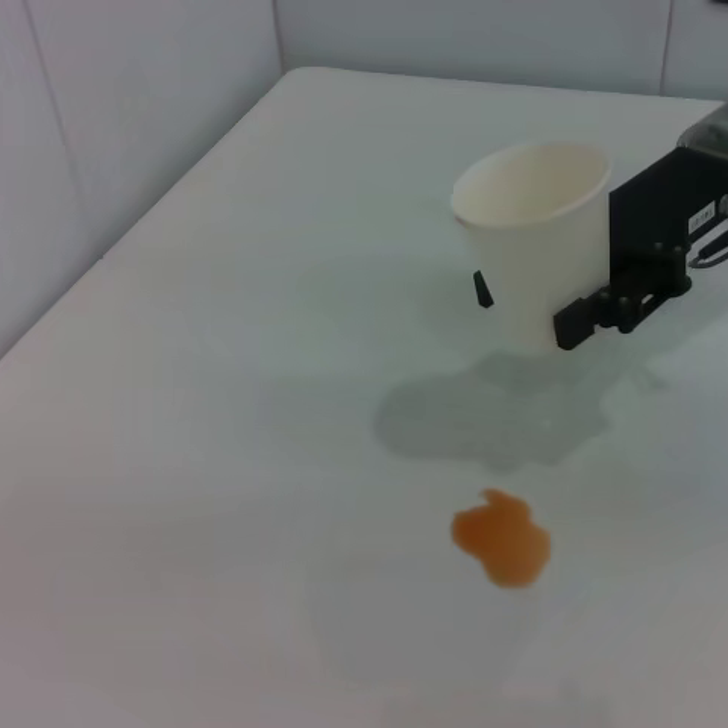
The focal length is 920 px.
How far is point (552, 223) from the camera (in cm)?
40.8
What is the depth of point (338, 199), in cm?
74.7
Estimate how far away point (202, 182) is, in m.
0.77
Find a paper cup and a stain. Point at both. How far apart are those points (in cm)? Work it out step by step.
Paper cup: at (530, 205), depth ≈ 44.1 cm
Stain: at (499, 534), depth ≈ 47.2 cm
Difference in the image plane ≈ 16.3 cm
Depth difference = 47.2 - 44.1 = 3.1 cm
Total distance = √(difference in the image plane² + depth difference²) = √(16.3² + 3.1²) = 16.6 cm
